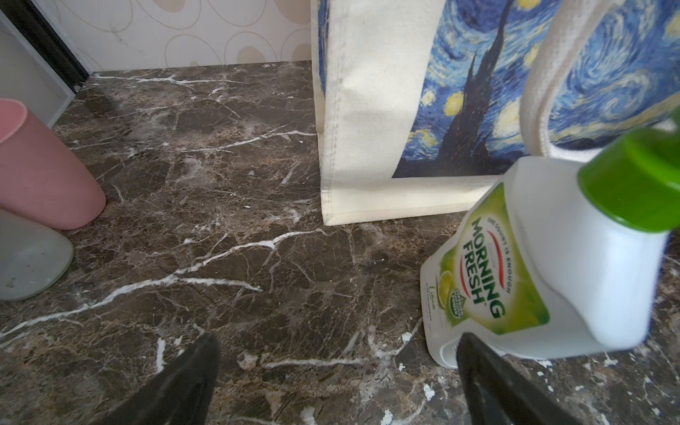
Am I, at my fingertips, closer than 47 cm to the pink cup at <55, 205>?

Yes

